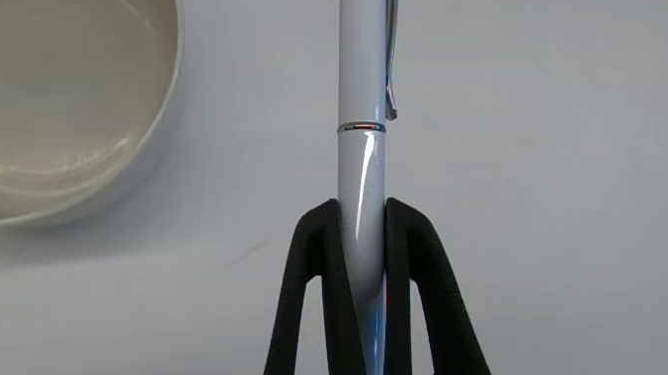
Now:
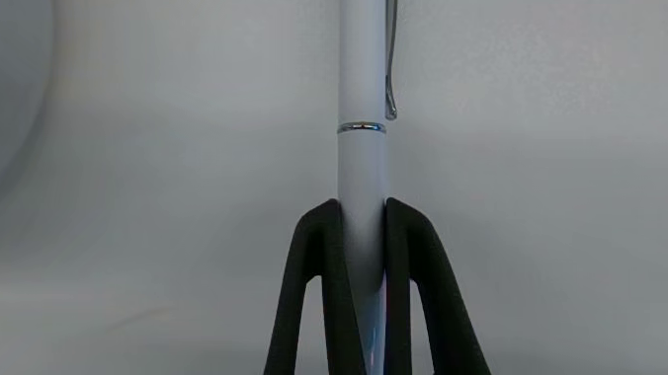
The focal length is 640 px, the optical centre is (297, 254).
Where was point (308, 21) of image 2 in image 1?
[319, 71]
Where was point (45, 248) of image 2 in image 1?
[162, 253]
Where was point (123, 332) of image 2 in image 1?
[231, 303]
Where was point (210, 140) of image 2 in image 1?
[271, 155]
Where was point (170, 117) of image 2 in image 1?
[240, 145]
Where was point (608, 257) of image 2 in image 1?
[534, 181]
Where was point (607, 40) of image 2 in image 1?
[495, 57]
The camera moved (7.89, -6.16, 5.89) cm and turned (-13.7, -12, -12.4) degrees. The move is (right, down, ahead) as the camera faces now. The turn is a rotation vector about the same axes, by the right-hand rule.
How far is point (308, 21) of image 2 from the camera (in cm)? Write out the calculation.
Same point in image 1: (319, 71)
Lens distortion: small
With the camera's turn undone = (319, 71) rotated by (13.7, 12, 12.4) degrees = (529, -94)
Shift in x = 529 − 308 = 221 px
Pixels from centre = 529 − 297 = 232 px
Depth = (focal length × move right − pixels from centre × move ahead) / shift = (640 × 7.89 − 232 × 5.89) / 221 = (5049.6 − 1366.48) / 221 = 3683.12 / 221 = 16.7 cm
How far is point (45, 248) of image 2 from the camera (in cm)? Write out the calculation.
Same point in image 1: (162, 253)
Lens distortion: small
With the camera's turn undone = (162, 253) rotated by (13.7, 12, 12.4) degrees = (316, 84)
Shift in x = 316 − 45 = 271 px
Pixels from centre = 316 − 297 = 19 px
Depth = (focal length × move right − pixels from centre × move ahead) / shift = (640 × 7.89 − 19 × 5.89) / 271 = (5049.6 − 111.91) / 271 = 4937.69 / 271 = 18.2 cm
